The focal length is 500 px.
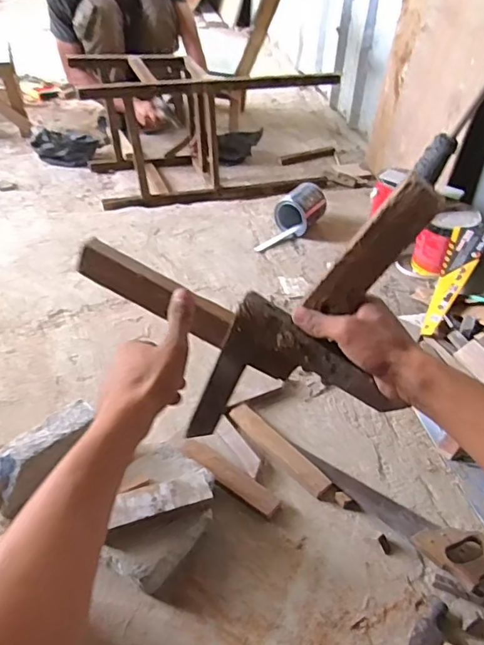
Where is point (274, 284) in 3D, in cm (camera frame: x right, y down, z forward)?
(9.3, -9.0, 130.8)

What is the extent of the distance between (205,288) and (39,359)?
41.9 cm

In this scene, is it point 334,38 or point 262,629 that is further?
point 334,38

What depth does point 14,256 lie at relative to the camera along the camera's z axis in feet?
4.58

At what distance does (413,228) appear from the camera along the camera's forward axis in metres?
0.40

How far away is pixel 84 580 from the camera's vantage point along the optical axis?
30.8 centimetres

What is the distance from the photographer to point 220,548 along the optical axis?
2.507 ft

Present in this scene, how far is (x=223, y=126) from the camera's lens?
2175mm

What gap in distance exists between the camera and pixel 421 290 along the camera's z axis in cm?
126.2

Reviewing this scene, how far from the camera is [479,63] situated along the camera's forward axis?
1.26 meters

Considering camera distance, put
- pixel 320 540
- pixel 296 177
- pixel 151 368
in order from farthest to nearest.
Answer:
pixel 296 177
pixel 320 540
pixel 151 368

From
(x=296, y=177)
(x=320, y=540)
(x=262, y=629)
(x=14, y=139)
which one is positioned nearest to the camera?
(x=262, y=629)

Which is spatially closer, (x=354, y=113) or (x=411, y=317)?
(x=411, y=317)

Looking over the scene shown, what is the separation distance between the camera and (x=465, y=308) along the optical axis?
3.738ft

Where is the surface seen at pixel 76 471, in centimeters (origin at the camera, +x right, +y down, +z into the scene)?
(-10.7, 10.0, 33.3)

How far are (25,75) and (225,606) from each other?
8.368 ft

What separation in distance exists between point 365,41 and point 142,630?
7.098ft

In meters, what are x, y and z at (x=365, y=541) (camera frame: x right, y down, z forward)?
(0.204, 0.361, 0.760)

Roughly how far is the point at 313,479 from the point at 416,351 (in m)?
0.51

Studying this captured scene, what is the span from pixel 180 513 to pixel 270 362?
0.37m

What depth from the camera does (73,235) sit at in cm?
147.4

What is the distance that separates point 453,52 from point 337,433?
1.10m
